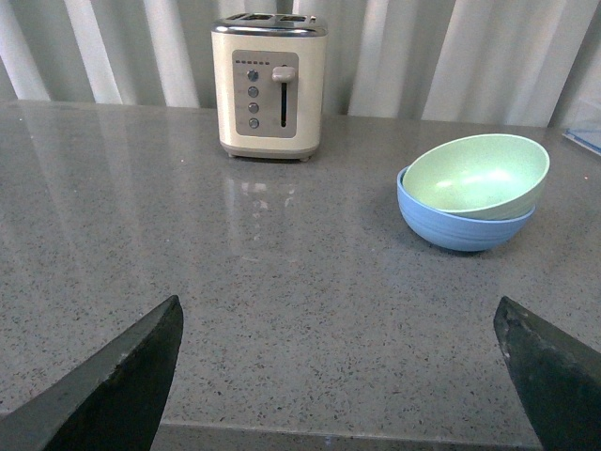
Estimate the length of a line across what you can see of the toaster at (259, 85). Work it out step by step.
Physical span ≈ 14.4 cm
Edges: (215, 84), (322, 88)
Span in the image = √((322 - 215)² + (88 - 84)²) = 107 px
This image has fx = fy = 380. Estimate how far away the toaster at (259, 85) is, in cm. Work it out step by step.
Distance = focal length · physical span / span in the image = 380 · 14.4 / 107 = 51.1 cm
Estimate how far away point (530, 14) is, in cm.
68.7
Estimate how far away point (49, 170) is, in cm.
51.7
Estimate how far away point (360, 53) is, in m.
0.725
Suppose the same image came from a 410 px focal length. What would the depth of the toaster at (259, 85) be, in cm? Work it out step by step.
Distance = focal length · physical span / span in the image = 410 · 14.4 / 107 = 55.2 cm
